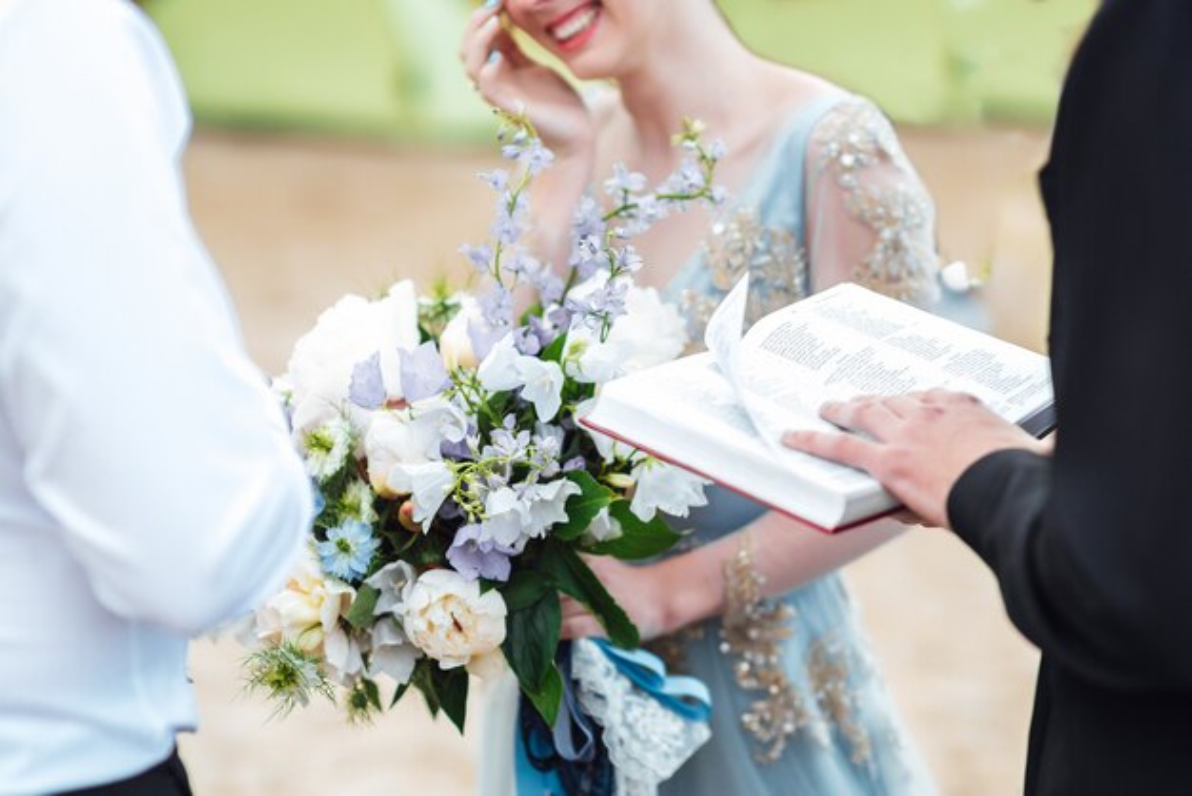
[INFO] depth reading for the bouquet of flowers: 6.7 ft
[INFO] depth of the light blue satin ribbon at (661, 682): 7.4 ft
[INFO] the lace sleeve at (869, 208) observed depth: 7.8 ft
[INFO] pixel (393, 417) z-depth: 6.8 ft
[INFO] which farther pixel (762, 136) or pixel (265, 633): Pixel (762, 136)
